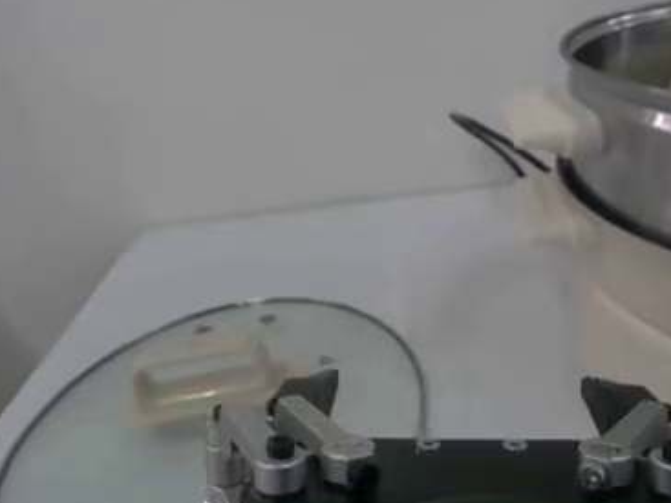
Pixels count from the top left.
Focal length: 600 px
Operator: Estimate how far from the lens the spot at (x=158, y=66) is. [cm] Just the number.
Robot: 64.6
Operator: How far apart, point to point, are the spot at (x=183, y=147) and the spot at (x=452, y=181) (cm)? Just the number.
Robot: 30.1
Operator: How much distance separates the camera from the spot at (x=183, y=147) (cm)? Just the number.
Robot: 68.7
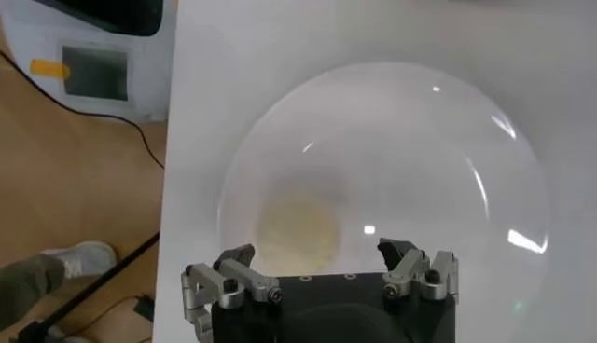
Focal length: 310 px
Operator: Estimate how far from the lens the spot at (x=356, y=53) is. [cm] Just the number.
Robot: 30.0
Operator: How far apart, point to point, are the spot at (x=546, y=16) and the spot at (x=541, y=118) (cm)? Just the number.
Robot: 10.0
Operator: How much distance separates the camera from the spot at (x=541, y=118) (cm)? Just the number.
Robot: 30.7
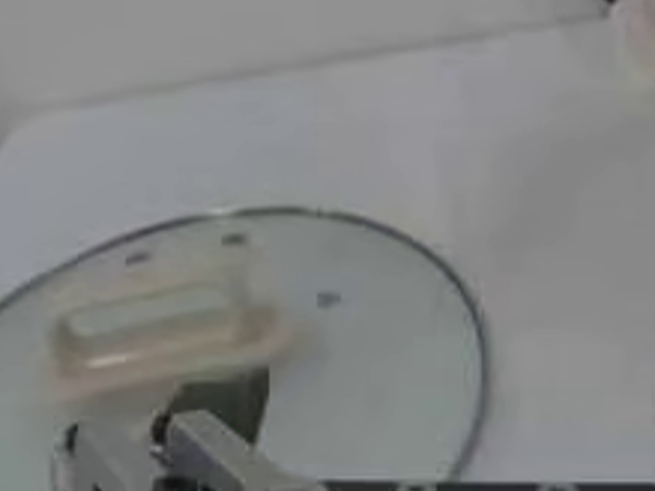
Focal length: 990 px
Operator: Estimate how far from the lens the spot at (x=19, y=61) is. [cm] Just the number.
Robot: 72.6
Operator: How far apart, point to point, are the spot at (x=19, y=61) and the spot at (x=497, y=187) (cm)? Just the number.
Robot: 37.5
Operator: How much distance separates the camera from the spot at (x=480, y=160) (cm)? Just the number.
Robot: 58.4
